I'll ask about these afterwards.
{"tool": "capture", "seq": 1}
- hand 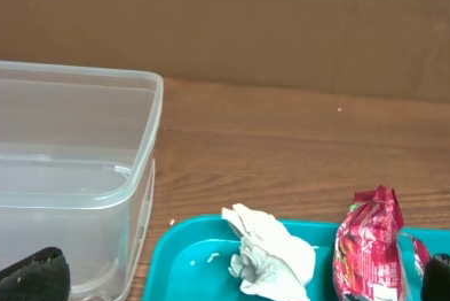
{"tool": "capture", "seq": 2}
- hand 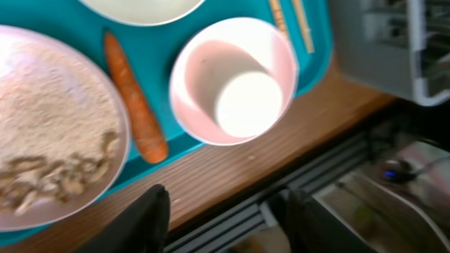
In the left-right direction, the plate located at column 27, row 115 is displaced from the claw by 16.9cm to the left.
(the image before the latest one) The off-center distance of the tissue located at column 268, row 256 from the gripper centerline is 1.5cm to the right.
